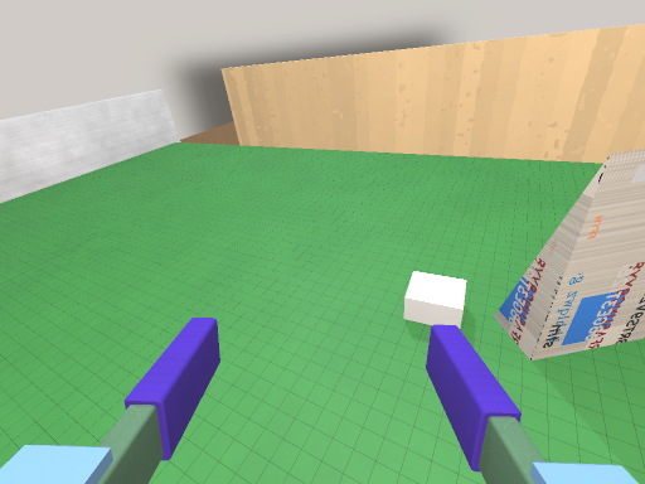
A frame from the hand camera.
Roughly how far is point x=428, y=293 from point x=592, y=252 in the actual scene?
7.7 cm
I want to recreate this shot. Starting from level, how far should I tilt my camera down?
32°
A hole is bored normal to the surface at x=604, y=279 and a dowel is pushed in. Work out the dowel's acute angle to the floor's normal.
90°
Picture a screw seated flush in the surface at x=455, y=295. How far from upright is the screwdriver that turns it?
0°
